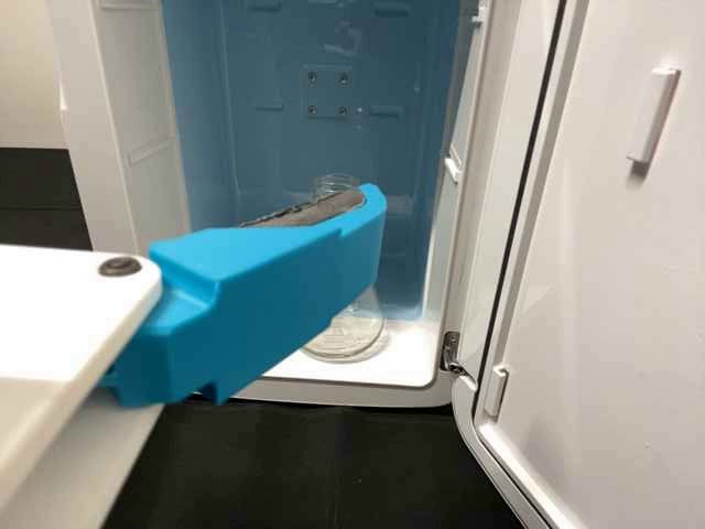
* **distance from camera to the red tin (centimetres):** No red tin in view.
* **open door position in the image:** column 617, row 276
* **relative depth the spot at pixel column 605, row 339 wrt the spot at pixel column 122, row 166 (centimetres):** -11
